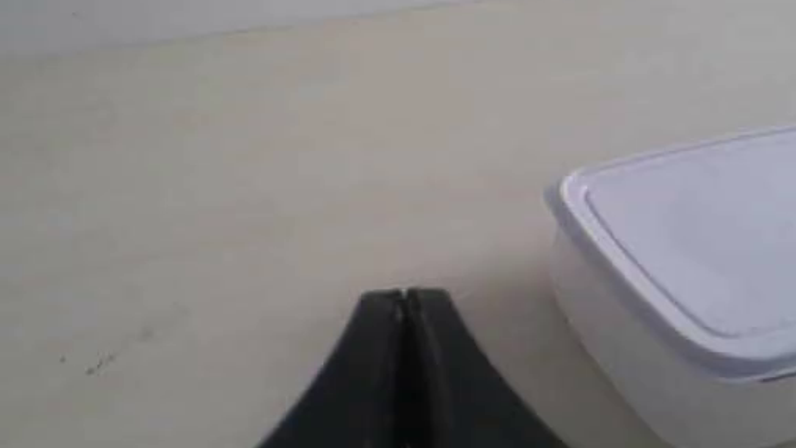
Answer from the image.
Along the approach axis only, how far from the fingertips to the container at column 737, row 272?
0.180 meters
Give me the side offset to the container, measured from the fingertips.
0.138 meters right
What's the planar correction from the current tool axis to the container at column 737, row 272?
0.138 meters right, then 0.091 meters down
